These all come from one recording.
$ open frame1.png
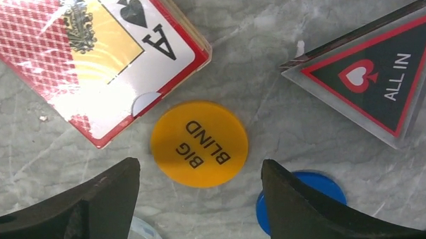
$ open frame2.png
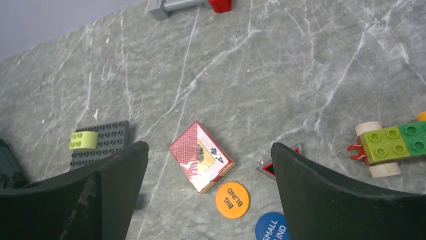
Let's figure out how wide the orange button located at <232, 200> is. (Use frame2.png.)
Looks like 5 cm.
